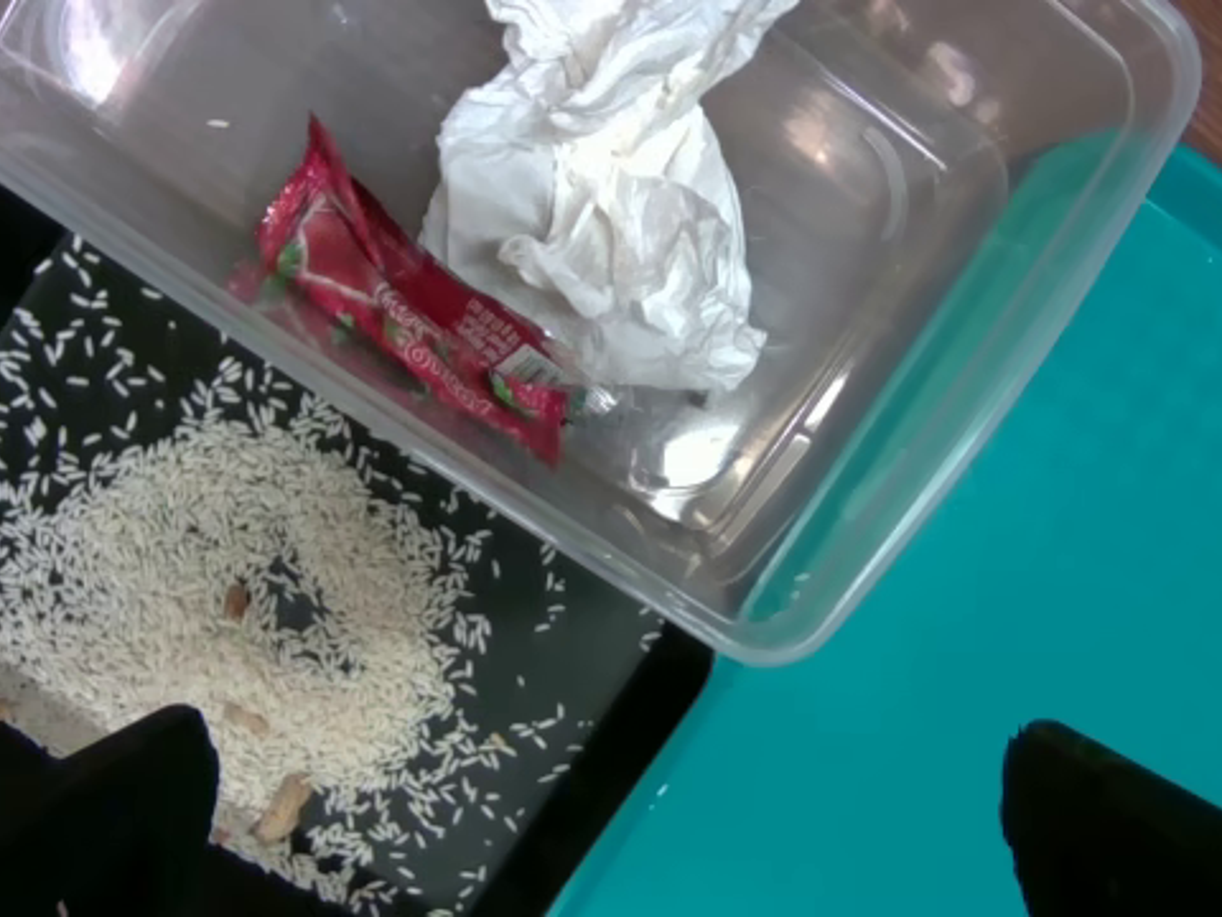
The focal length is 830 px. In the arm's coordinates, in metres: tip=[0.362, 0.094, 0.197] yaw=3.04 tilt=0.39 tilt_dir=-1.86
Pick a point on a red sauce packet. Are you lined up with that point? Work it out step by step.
Red sauce packet: at (337, 245)
Where the gripper would land: (576, 571)
Gap right in the picture ≈ -0.072 m
Gap up in the picture ≈ 0.087 m
Picture right, in the arm's axes = (cos(yaw), sin(yaw)) = (cos(3.04), sin(3.04)) = (-0.995, 0.101)
Picture up, in the arm's axes = (-sin(yaw), cos(yaw)) = (-0.101, -0.995)
Move = gap right · picture right + gap up · picture up = -0.072 · (-0.995, 0.101) + 0.087 · (-0.101, -0.995) = (0.063, -0.094) m
New position = tip + move = (0.362, 0.094) + (0.063, -0.094) = (0.425, 0.000) m
Distance to move = √(0.063² + (-0.094)²) = 0.113 m
Lined up (within 0.02 m)? 0.113 ≥ 0.02, so no
